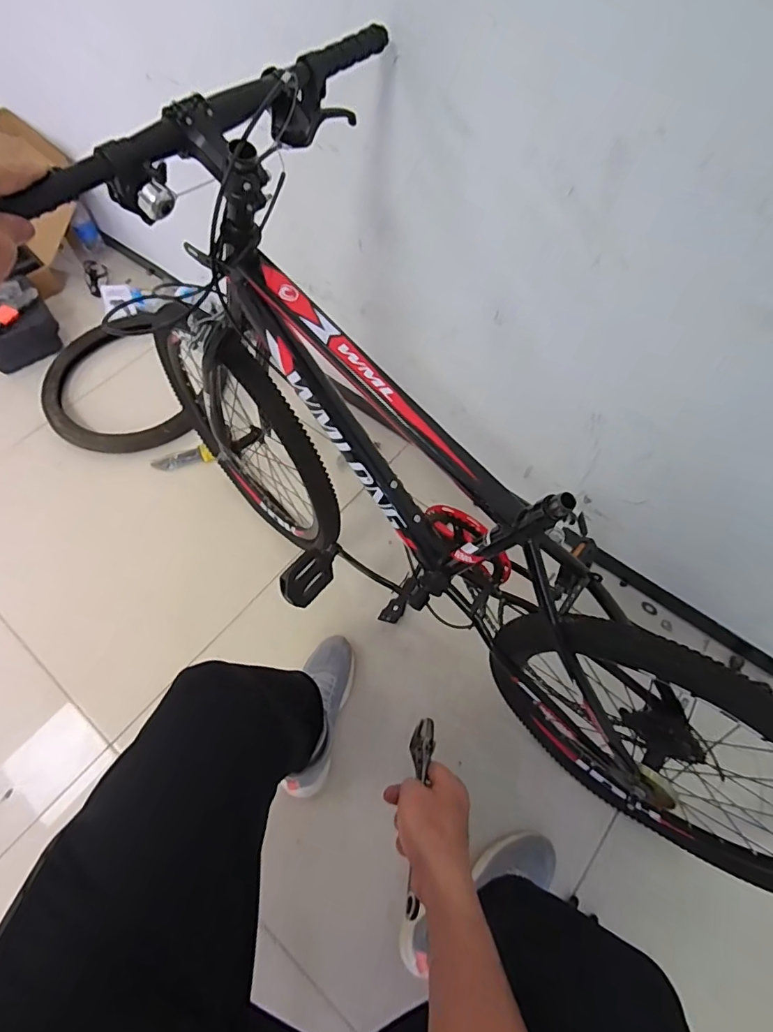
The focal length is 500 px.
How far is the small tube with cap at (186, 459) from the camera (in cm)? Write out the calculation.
Edges: (151, 465), (211, 452)
Real span: about 15.4 cm
Apparent span = sqrt((211 - 151)^2 + (465 - 452)^2) = 61 px
Distance = focal length * real span / apparent span = 500 * 15.4 / 61 = 126.2 cm
